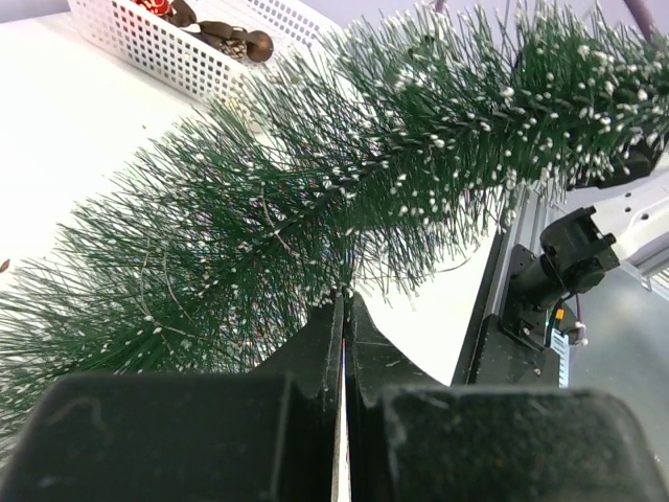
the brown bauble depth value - 0.656 m
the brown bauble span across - 0.042 m
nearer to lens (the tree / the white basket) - the tree
